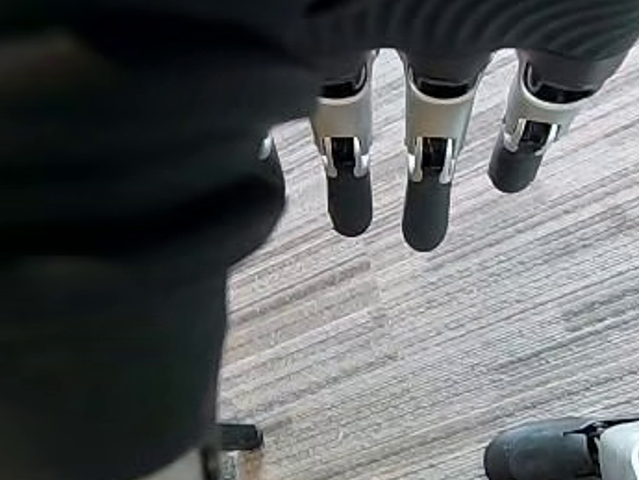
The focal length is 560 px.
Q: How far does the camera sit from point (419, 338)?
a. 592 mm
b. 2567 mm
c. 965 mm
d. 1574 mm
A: a
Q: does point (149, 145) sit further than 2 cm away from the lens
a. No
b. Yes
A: b
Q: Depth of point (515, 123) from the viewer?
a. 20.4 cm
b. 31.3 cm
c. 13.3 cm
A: c
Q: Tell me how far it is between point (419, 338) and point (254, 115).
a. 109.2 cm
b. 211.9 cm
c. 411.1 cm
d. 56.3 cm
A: d
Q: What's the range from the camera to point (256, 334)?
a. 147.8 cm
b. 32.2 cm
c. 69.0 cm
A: c
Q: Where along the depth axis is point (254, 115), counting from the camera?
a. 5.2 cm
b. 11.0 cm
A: a
